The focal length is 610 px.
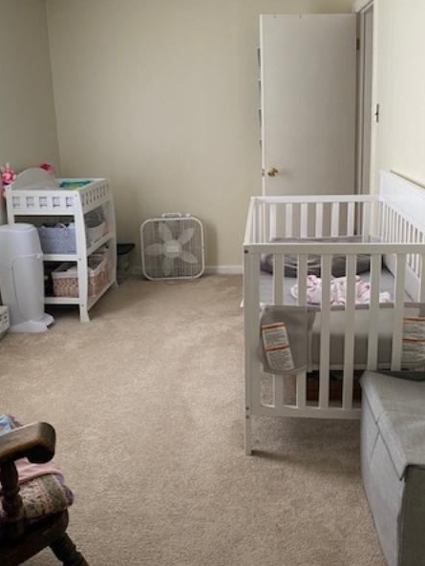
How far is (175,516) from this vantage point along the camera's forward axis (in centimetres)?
205

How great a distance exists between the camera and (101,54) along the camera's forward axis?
4.74 metres

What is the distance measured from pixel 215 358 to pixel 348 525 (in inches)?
57.6

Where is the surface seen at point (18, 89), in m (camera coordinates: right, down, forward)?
(-1.35, -1.35, 4.14)

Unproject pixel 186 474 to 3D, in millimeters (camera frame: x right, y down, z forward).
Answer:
(-97, 706, 2286)

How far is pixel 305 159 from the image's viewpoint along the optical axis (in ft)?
14.8

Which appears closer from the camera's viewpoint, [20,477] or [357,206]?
[20,477]

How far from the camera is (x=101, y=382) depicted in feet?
10.1

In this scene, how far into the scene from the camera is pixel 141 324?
392 cm

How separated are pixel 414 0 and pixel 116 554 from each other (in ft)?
8.87

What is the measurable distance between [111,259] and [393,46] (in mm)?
2468

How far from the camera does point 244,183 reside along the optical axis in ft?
16.3

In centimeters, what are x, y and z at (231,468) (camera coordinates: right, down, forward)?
(7, 69, 232)

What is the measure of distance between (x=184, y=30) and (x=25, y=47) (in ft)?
4.05

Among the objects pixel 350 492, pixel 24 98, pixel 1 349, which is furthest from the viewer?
pixel 24 98

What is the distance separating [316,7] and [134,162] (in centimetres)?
184

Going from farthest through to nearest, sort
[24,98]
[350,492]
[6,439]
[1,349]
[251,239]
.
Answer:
[24,98] → [1,349] → [251,239] → [350,492] → [6,439]

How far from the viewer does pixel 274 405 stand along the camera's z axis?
2366mm

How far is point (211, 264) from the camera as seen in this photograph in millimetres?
5131

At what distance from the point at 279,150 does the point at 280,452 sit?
2.65 m

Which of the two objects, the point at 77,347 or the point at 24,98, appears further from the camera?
the point at 24,98

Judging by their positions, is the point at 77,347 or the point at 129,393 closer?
the point at 129,393

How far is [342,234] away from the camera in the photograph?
447 centimetres
